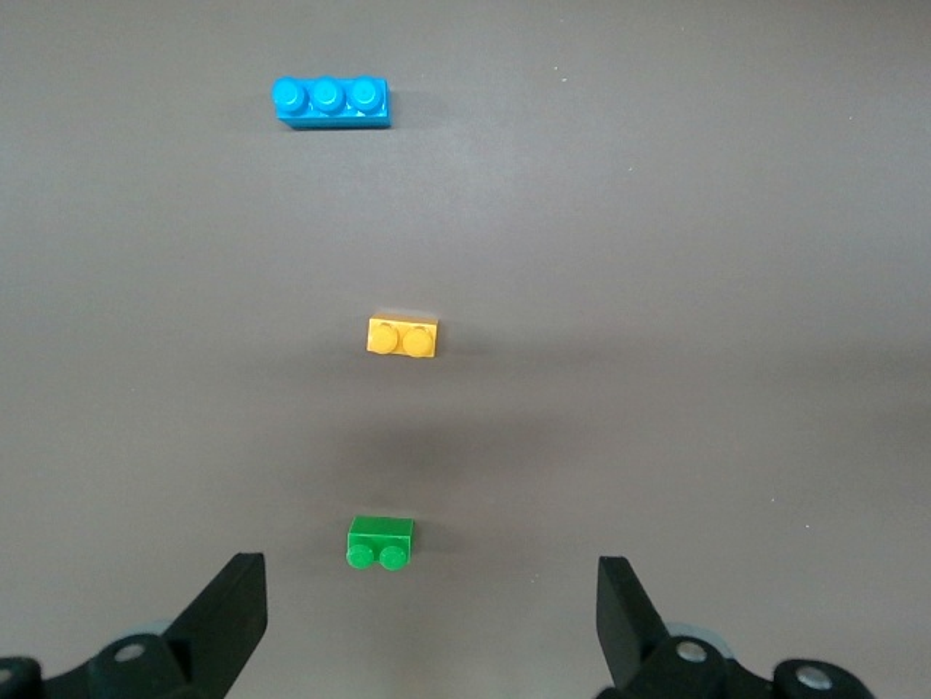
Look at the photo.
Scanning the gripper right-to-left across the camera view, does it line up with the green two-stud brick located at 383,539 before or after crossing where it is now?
After
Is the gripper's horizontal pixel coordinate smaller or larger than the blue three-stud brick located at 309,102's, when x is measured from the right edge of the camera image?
Smaller
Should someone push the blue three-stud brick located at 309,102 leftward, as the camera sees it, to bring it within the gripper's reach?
No
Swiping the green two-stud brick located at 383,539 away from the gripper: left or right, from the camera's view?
Left
